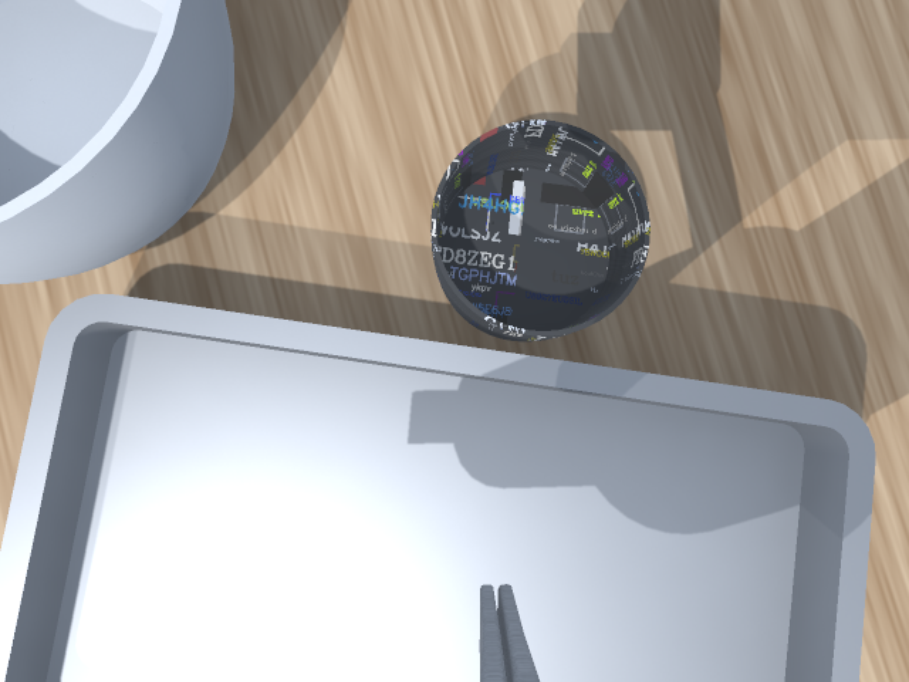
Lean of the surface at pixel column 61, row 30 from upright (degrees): 90
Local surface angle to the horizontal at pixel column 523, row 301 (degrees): 0
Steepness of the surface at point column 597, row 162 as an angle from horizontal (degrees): 88
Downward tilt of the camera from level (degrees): 84
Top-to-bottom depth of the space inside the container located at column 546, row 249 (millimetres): 28
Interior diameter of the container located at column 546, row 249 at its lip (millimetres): 54
